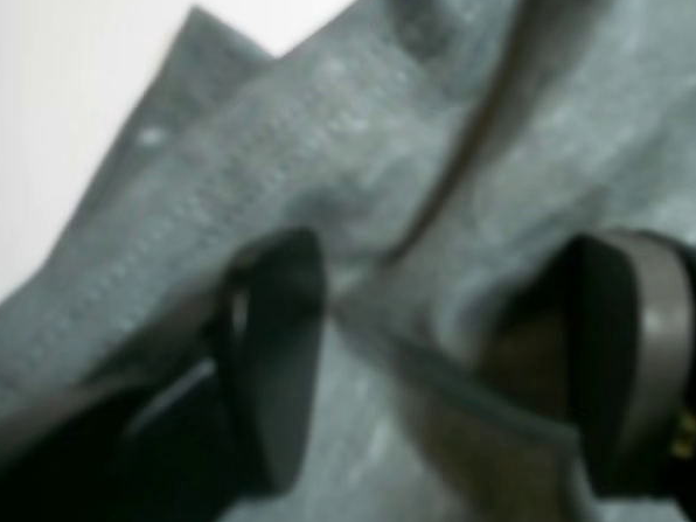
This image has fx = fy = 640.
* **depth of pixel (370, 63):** 0.113 metres
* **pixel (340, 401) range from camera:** 0.114 metres
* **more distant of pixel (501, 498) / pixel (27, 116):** pixel (27, 116)
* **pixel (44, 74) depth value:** 0.128 metres
